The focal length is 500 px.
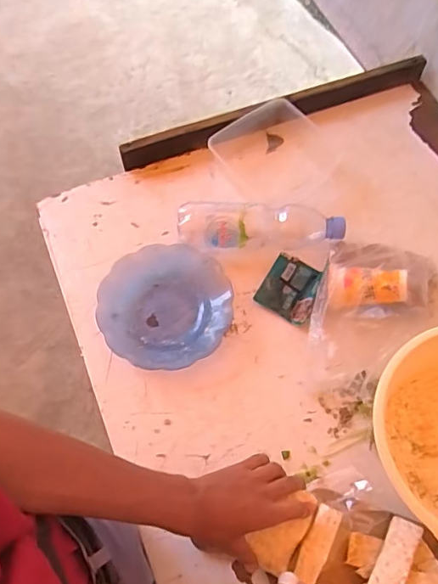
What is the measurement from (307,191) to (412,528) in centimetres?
49.0

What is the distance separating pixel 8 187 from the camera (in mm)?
1724

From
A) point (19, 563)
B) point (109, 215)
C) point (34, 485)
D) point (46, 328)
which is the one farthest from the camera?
point (46, 328)

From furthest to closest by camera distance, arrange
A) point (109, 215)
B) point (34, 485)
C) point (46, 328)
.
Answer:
1. point (46, 328)
2. point (109, 215)
3. point (34, 485)

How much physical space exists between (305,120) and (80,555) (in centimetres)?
74.6

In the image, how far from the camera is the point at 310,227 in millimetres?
731

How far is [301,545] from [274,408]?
169 millimetres

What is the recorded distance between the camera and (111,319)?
70.1 cm

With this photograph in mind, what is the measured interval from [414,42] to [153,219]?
1.918ft

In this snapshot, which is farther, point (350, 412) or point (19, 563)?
point (350, 412)

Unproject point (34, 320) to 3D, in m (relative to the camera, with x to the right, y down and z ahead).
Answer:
(-0.574, 0.089, 1.530)

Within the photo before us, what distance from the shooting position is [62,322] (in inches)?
59.70

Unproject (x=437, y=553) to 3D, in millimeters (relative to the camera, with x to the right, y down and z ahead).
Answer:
(247, 296, 550)

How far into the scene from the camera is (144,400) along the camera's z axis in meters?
0.65

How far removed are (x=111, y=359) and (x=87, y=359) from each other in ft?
0.12

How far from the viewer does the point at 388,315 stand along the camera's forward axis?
2.069ft

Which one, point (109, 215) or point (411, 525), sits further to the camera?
point (109, 215)

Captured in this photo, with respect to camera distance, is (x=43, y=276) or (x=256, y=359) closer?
(x=256, y=359)

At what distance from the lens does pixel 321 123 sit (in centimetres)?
87.9

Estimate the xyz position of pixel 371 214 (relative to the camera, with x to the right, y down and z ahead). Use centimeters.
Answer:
(23.6, -11.9, 77.9)

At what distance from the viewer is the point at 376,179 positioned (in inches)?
32.14

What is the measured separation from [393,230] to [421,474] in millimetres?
361

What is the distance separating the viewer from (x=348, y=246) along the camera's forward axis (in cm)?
71.7
